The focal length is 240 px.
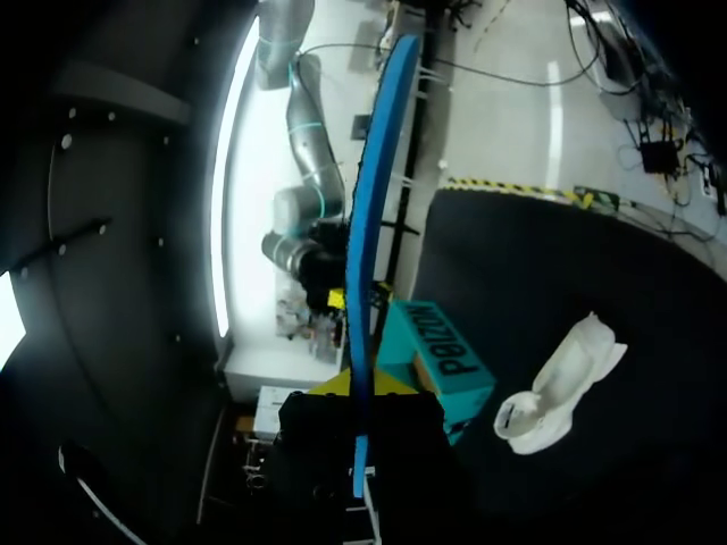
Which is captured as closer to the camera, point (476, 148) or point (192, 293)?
point (476, 148)

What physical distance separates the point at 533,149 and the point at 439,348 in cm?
141.9

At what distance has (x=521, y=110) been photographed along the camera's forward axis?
107.9 cm

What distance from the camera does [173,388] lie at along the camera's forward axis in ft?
6.862

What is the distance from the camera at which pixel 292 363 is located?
3.507 m

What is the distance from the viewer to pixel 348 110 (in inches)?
98.22

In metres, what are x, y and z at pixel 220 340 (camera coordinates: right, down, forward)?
(-2.159, 0.935, 3.099)

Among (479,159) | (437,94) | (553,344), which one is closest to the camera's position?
(553,344)

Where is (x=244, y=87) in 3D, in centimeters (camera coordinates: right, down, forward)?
(-158.1, -254.2, 214.4)

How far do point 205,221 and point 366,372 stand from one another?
298.7cm

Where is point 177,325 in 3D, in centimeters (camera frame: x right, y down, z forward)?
(-266.6, 67.4, 264.6)

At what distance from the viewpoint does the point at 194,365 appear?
282.5cm

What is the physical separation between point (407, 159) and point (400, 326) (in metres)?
2.774

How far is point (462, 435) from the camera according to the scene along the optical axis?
1.691 feet

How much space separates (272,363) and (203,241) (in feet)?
6.912

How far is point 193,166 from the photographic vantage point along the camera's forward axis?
220.7 centimetres

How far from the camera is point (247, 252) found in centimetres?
305.7

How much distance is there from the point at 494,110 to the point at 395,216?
1.962 meters

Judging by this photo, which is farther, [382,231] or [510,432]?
[382,231]

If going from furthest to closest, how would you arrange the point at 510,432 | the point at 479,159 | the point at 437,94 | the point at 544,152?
1. the point at 437,94
2. the point at 479,159
3. the point at 544,152
4. the point at 510,432

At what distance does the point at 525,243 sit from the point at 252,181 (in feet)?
10.281

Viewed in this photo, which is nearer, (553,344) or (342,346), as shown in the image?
(553,344)

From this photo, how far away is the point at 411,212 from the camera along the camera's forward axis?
3.021 meters
